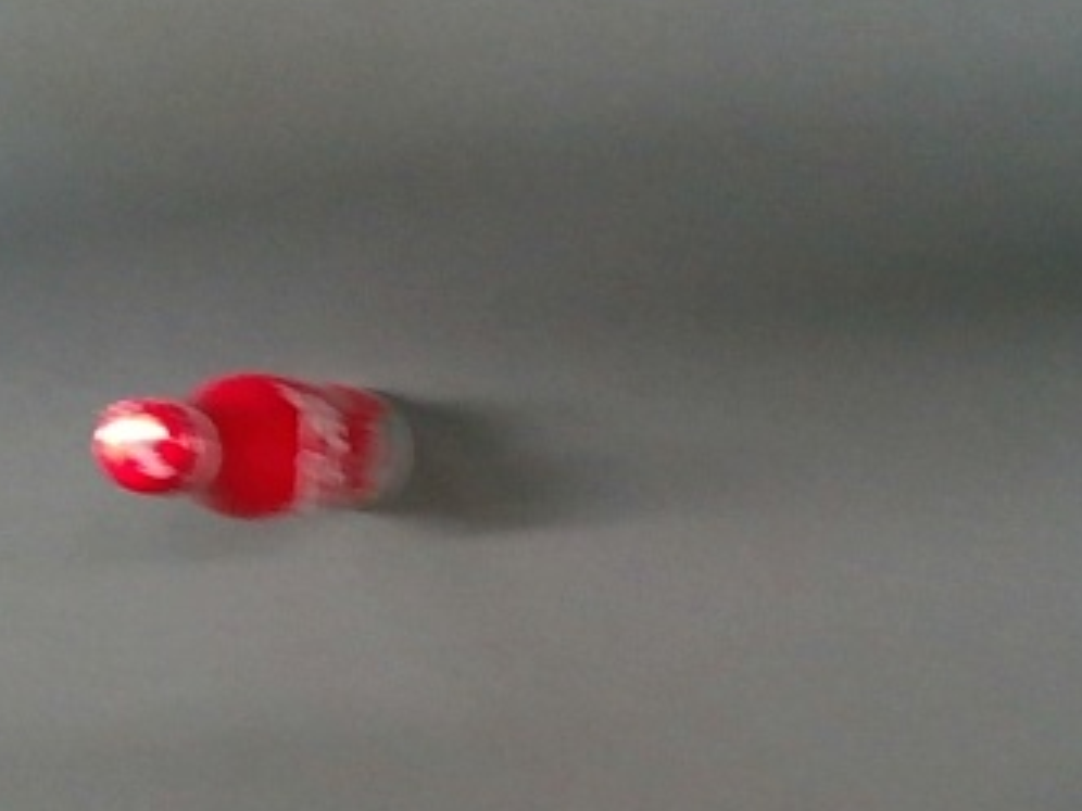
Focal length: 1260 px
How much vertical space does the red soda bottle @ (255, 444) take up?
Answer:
18.3 cm
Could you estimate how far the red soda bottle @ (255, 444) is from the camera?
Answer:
40.1 cm
